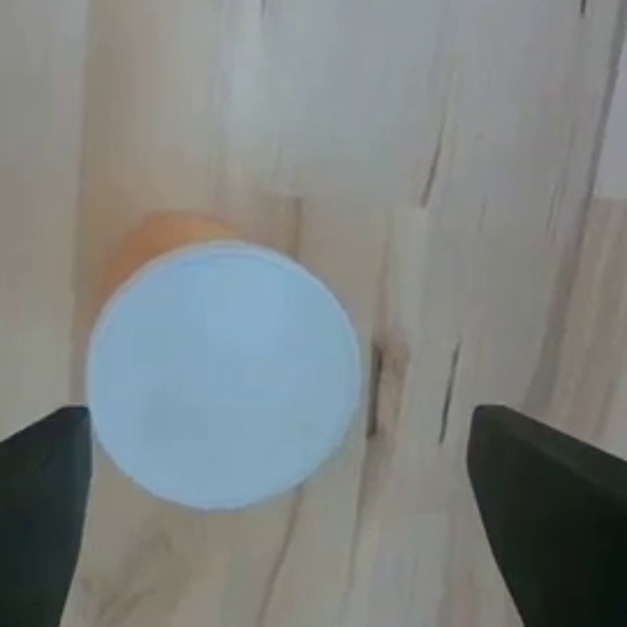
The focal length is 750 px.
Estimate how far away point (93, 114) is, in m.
0.171
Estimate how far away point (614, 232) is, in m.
0.198
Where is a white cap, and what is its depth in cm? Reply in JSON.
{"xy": [220, 366], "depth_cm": 12.0}
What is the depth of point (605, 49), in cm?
18.5
